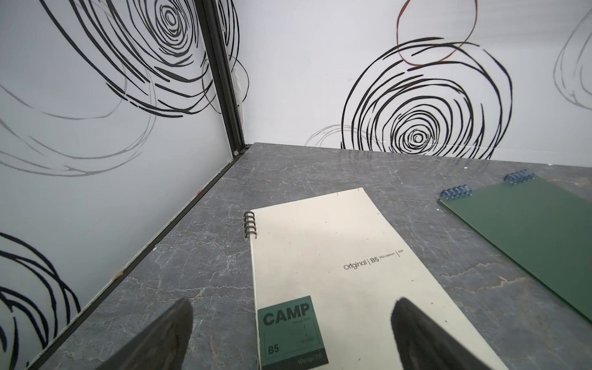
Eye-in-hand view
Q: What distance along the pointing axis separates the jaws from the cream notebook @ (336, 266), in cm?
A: 11.0 centimetres.
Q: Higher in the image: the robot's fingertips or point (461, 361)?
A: The robot's fingertips.
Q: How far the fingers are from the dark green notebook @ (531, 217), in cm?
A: 36.9 centimetres.
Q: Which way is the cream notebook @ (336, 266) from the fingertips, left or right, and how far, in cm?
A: Right by 4.8 centimetres.
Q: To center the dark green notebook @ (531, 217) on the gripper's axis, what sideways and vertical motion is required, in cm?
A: Right by 32.0 centimetres; down by 7.2 centimetres.
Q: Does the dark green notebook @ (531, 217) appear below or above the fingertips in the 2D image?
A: Above.
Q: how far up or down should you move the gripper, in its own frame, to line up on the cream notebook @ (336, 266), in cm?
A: Down by 9.4 centimetres.
